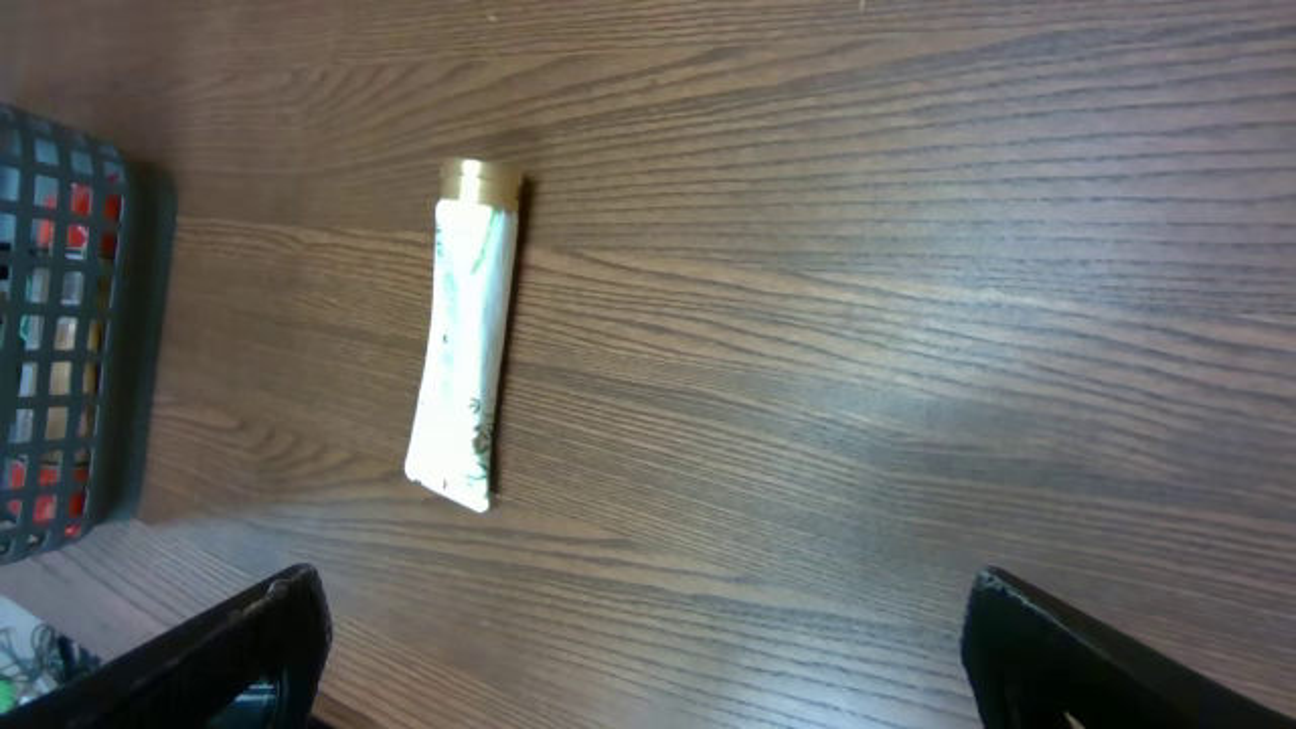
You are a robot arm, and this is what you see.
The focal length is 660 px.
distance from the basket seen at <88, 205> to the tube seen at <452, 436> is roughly 15in
